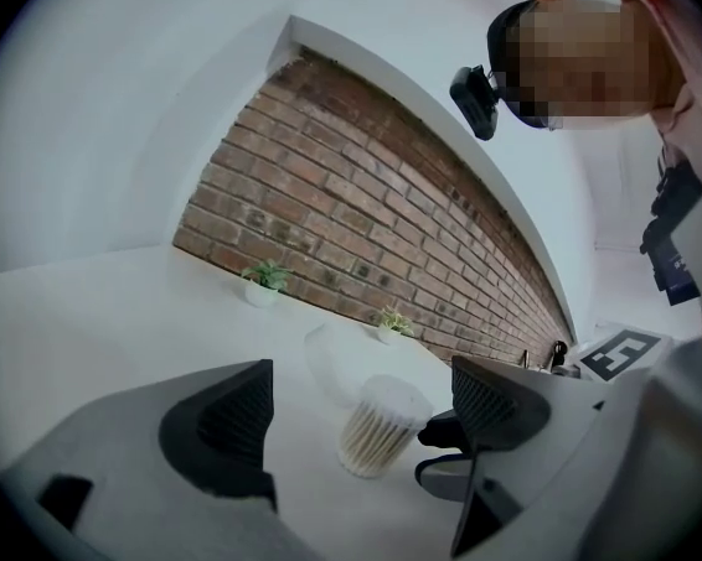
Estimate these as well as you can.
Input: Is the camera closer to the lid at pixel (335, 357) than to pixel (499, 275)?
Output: yes
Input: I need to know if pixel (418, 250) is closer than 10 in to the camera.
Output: no
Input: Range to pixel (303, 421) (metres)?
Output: 0.159 m.
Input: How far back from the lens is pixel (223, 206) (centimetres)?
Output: Somewhere near 39.7 cm.
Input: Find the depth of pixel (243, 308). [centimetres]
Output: I'd say 30.8 cm.
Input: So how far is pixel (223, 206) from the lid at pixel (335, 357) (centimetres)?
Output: approx 43.3 cm
